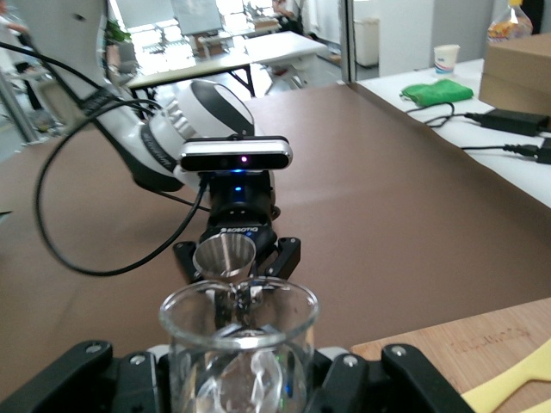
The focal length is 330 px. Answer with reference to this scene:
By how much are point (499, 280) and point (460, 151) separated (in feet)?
1.102

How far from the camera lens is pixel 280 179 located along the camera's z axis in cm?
63.4

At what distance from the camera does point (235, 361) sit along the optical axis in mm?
103

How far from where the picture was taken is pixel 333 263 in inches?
16.50

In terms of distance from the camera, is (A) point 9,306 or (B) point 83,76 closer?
(B) point 83,76

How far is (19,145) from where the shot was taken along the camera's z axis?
114.3 centimetres

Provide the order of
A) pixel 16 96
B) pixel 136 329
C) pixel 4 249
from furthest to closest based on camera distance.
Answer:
pixel 16 96, pixel 4 249, pixel 136 329

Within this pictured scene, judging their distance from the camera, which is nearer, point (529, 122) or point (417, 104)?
point (529, 122)

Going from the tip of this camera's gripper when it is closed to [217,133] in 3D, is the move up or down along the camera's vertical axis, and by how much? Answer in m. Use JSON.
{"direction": "up", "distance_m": 0.139}

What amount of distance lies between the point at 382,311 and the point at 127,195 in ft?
1.798

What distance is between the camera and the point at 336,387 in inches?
3.93

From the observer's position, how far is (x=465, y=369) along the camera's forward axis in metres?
0.265

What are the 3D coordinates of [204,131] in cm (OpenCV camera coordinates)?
(-7.8, -8.2, 35.3)

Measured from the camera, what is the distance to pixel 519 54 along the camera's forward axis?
692mm

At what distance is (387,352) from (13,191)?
96.6 cm

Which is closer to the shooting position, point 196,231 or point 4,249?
point 196,231

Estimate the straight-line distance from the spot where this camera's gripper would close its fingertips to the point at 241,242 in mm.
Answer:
55

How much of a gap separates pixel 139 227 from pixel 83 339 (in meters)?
0.222

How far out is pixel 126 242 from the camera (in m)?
0.532

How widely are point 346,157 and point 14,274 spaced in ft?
1.975

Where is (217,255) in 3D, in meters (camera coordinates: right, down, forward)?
(-0.036, 0.028, 0.200)

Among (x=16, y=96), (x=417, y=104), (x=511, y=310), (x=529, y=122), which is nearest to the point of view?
(x=511, y=310)

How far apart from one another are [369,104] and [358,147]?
0.978 feet

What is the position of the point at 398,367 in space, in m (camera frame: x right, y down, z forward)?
(0.036, 0.048, 0.099)

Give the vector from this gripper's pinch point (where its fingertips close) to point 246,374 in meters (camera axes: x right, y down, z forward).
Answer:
(0.001, -0.009, -0.063)

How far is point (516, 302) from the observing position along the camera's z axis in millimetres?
329

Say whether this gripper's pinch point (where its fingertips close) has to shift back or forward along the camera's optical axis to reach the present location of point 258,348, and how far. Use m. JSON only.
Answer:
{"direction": "back", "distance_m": 0.060}
